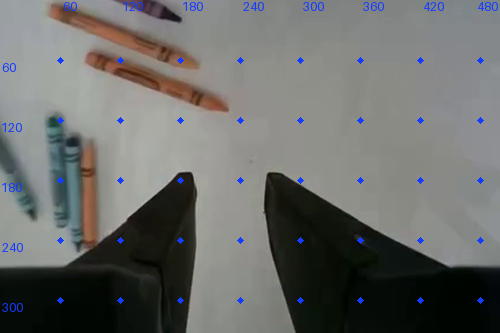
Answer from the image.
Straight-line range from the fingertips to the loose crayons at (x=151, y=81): 12.8 cm.
